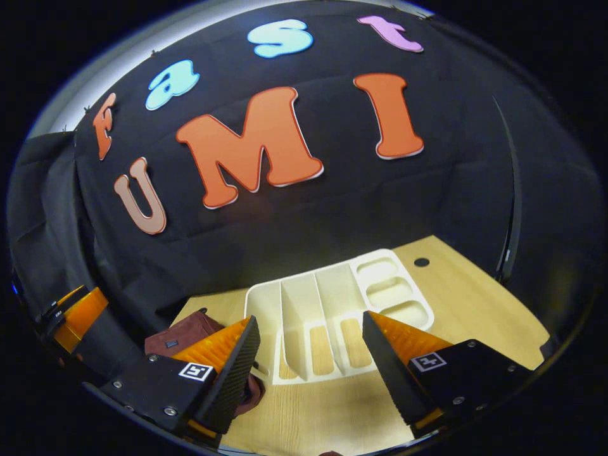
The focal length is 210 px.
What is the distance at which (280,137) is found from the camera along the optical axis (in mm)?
461

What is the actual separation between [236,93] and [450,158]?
0.651 m

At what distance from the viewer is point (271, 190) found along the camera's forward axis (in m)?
0.538

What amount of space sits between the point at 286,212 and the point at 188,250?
39.8cm

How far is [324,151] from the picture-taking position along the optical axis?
1.590 feet

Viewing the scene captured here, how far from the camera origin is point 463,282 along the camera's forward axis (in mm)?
416

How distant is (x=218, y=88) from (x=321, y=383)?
0.831m

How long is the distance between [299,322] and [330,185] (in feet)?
1.379

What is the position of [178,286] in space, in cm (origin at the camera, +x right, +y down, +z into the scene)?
(-55.7, 29.2, 75.3)

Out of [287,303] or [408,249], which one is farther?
[408,249]

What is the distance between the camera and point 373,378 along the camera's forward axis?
0.278 meters

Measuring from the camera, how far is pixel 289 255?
0.661m

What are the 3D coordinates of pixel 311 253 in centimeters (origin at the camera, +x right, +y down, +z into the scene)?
(2.6, 9.4, 65.9)

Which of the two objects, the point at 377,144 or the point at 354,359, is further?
the point at 377,144

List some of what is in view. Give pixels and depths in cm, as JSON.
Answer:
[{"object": "bookshelf", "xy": [331, 316], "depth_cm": 48.0}, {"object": "desk", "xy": [465, 298], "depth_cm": 36.5}]

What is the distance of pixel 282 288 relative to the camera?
439 mm

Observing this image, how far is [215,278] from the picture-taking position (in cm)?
72.4

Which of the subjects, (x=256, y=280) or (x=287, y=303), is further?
(x=256, y=280)
